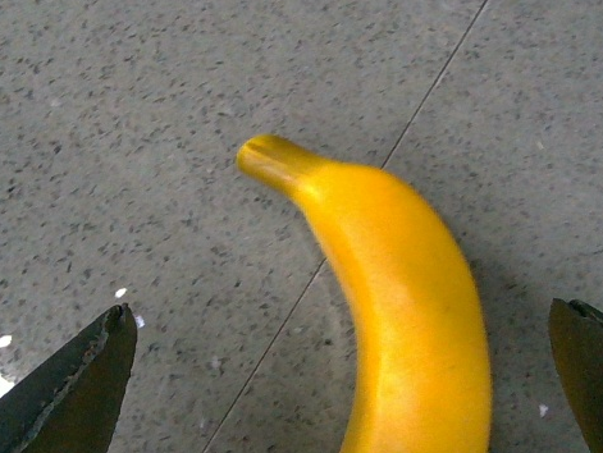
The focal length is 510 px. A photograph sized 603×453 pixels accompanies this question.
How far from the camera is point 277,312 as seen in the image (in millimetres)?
169

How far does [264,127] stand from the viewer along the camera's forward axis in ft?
0.602

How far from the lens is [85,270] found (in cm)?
16.5

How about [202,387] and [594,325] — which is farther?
[202,387]

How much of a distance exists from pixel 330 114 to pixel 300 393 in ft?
0.322

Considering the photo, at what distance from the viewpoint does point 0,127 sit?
17.2cm

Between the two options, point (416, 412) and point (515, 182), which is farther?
point (515, 182)

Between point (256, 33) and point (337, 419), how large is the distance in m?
0.141

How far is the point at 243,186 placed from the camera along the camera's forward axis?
17.7cm

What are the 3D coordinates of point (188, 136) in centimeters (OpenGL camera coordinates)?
(-4.0, 3.2, -17.9)

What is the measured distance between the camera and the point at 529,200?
192 mm

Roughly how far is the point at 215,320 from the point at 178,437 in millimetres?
37

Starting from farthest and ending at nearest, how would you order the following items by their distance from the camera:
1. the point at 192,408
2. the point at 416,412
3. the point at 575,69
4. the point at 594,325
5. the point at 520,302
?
1. the point at 575,69
2. the point at 520,302
3. the point at 192,408
4. the point at 416,412
5. the point at 594,325

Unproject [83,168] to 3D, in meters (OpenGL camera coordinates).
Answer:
(-0.075, 0.020, -0.172)

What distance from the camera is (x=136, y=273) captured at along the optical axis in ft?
0.547

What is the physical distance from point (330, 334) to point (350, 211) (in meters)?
0.046

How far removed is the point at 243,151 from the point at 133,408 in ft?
0.293

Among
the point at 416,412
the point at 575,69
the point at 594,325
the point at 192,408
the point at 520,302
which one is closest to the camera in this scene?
the point at 594,325

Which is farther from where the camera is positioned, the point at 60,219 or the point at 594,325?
the point at 60,219

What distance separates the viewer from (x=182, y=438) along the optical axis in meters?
0.158

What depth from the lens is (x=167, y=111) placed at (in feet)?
0.591

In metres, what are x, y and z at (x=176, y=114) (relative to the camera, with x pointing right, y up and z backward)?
(-0.045, 0.040, -0.180)

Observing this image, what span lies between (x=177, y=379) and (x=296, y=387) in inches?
1.49
